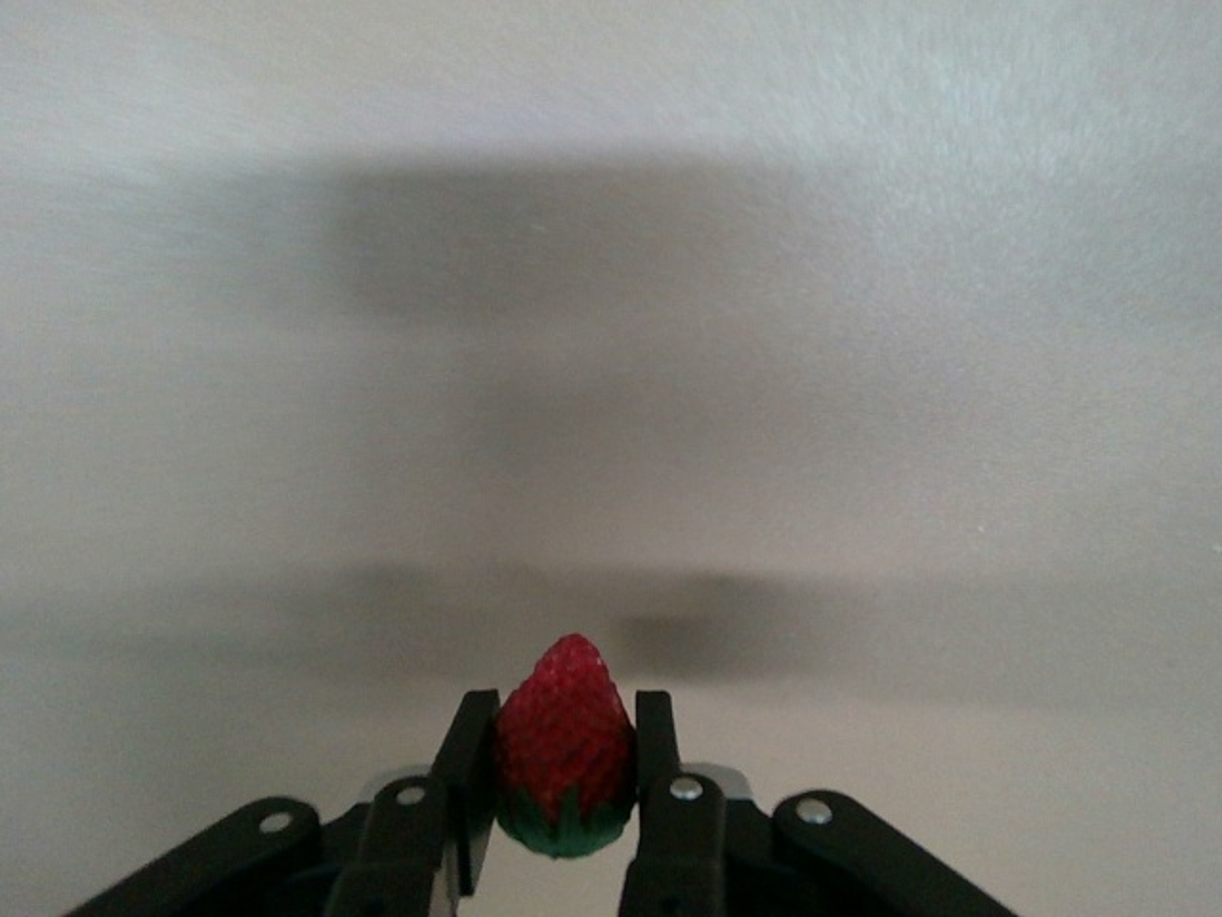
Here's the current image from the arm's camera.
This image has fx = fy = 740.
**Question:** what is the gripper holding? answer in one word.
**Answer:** strawberry

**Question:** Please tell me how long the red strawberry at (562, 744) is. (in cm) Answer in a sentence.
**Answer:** A ruler laid along the red strawberry at (562, 744) would read about 4.1 cm.

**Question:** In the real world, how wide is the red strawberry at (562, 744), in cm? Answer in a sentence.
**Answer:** A gripper closing on the red strawberry at (562, 744) needs an opening of about 2.7 cm.

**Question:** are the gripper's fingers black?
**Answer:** yes, they're black

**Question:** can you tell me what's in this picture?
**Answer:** a black robot gripper is holding a red strawberry with a green leafy end in front of a plain, light greyish surface with soft shadows on it.

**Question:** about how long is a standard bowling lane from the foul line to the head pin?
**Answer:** it's about 60 feet, or roughly 18 metres.

